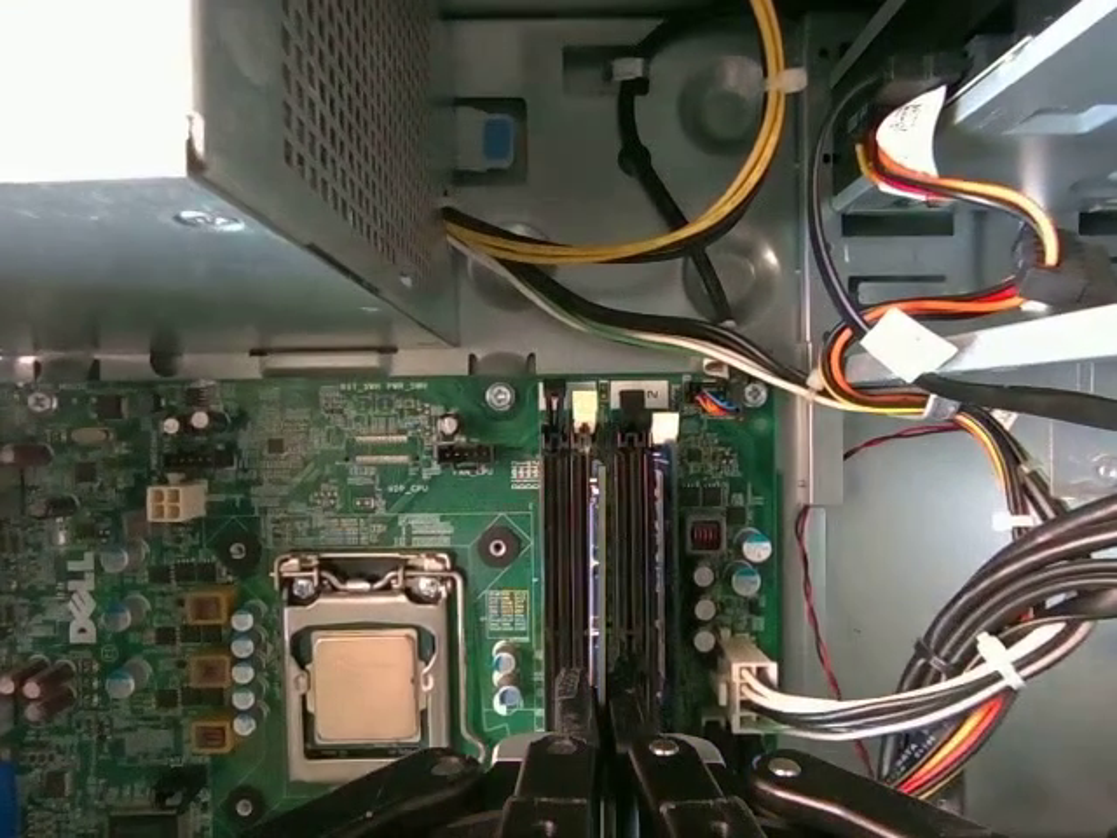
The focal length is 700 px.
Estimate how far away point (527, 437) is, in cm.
19.9
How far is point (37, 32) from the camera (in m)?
0.056
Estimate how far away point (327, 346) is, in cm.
20.0
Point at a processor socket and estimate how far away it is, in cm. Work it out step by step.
Pixel: (365, 681)
Endpoints: (364, 629), (364, 742)
Apparent size = 742 − 629 = 113 px
True size ≈ 3.3 cm
Depth = focal length × true size ÷ apparent size = 700 × 3.3 ÷ 113 = 20.4 cm
